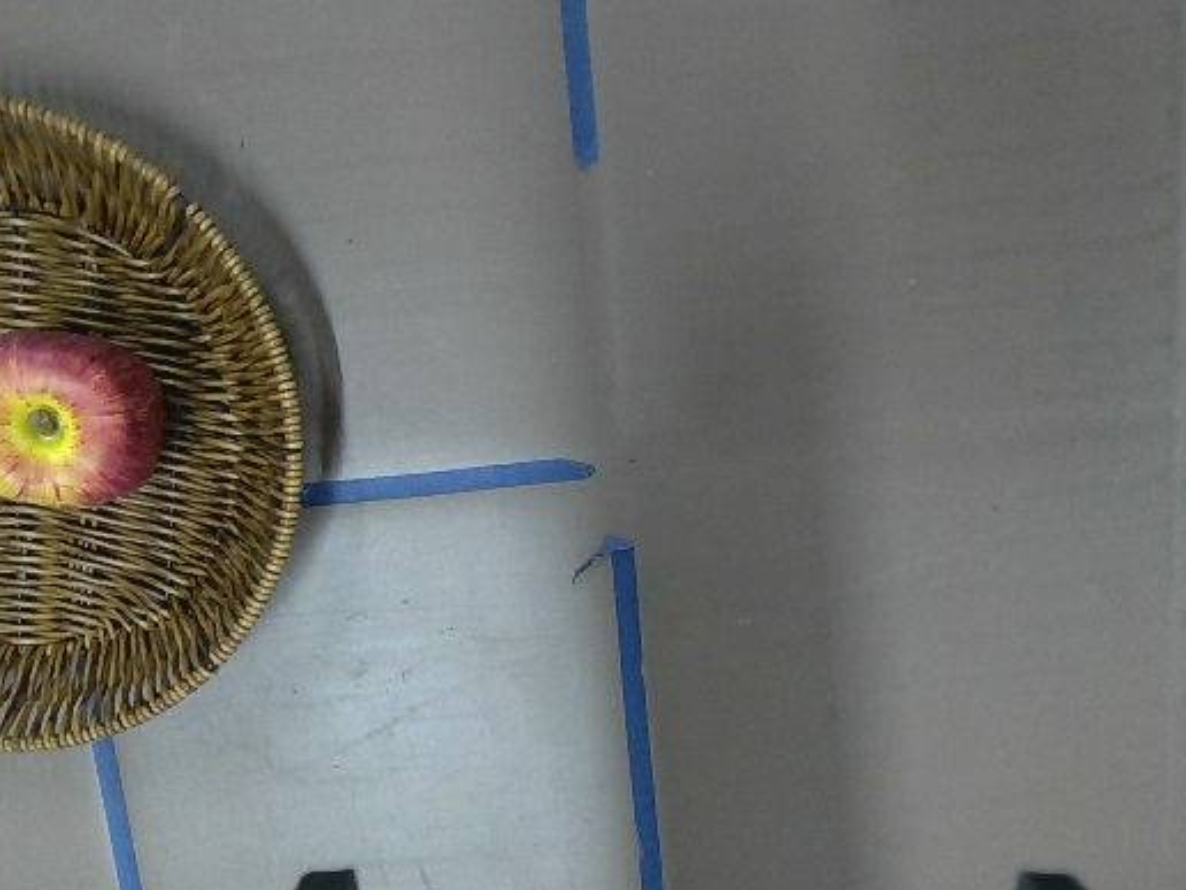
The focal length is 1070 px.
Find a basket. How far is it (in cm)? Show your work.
Position in the image: (14, 626)
Endpoints: (68, 120), (68, 743)
Size in the image = 743 - 120 = 623 px
True size ~ 23.7 cm
Distance from the camera = focal length * true size / size in the image = 1070 * 23.7 / 623 = 40.7 cm
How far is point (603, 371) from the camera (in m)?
0.44
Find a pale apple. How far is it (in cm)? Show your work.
Position in the image: (60, 412)
Endpoints: (49, 505), (70, 334)
Size in the image = sqrt((70 - 49)**2 + (505 - 334)**2) = 172 px
True size ~ 6.1 cm
Distance from the camera = focal length * true size / size in the image = 1070 * 6.1 / 172 = 37.9 cm
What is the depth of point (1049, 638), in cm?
46.3
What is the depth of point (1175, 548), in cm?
45.5
